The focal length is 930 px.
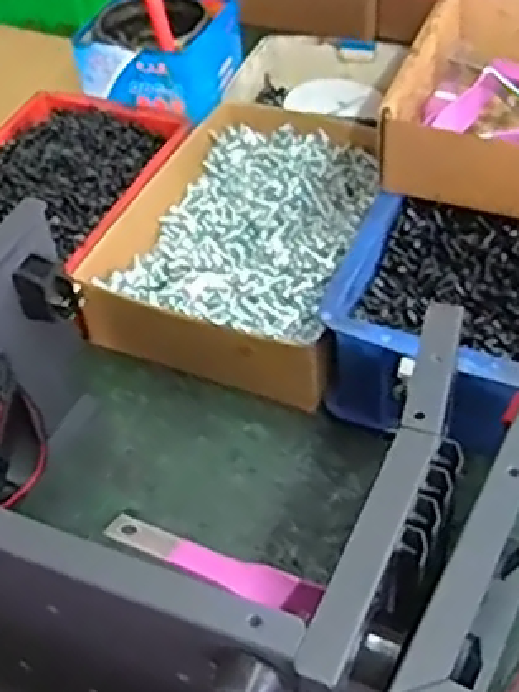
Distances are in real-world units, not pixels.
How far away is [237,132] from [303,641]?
1.517 ft

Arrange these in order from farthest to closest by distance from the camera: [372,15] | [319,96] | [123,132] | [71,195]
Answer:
[372,15]
[319,96]
[123,132]
[71,195]

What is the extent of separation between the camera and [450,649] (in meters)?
0.293

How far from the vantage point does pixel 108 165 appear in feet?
2.049

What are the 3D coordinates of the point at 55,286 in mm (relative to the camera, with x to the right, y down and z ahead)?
(-104, -30, 476)

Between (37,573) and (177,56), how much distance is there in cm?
43.1

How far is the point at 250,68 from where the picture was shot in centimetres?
75.5

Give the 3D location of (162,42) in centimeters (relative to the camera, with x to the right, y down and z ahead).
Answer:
(-6.7, -20.9, 65.2)

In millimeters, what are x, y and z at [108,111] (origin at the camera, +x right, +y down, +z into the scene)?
(-111, -171, 691)

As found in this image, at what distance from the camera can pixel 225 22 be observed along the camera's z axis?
27.60 inches

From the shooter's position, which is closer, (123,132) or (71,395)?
(71,395)

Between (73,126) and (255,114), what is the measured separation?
5.25 inches

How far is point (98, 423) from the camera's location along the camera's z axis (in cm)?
55.5

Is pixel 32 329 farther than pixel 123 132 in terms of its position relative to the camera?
No

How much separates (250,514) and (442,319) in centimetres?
17.5

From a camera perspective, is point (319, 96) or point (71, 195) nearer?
point (71, 195)

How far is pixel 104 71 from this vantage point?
2.241 ft

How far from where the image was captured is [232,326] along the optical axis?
54.3 centimetres

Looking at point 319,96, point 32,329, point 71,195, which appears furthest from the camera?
point 319,96

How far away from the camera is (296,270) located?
0.593 meters

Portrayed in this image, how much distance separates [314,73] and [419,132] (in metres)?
0.277

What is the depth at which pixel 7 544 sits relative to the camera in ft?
1.108

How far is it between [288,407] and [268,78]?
340mm
